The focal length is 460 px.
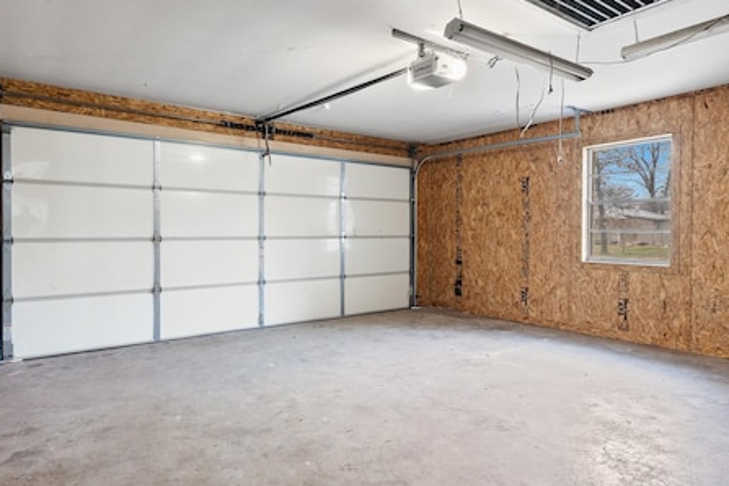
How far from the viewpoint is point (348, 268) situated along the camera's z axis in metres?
6.96

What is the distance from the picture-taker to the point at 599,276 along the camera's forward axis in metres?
5.47

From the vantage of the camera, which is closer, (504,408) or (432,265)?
(504,408)

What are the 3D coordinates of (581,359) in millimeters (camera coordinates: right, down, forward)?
(2108, 1128, 4500)

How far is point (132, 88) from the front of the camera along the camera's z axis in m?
4.79

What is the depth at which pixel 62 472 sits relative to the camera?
244cm

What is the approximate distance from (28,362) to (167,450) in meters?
2.75

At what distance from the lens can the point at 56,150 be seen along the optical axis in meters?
4.75

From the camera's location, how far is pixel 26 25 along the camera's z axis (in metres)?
3.30

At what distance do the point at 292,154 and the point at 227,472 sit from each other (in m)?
4.62

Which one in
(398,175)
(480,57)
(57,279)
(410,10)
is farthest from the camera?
(398,175)

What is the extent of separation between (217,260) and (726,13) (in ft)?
17.3

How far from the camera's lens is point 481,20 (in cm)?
301

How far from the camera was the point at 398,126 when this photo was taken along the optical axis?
20.9 ft

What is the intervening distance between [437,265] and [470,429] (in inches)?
188

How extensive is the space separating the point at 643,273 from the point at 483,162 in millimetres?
2658

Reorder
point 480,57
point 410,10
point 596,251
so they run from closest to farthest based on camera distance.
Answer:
point 410,10
point 480,57
point 596,251

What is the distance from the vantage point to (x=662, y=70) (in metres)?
4.02

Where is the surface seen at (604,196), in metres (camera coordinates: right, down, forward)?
(2.90, -0.57, 5.57)

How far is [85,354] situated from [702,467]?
5.17m

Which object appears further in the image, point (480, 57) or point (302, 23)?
point (480, 57)

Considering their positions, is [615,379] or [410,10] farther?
[615,379]

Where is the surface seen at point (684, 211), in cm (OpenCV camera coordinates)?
(331, -33, 475)
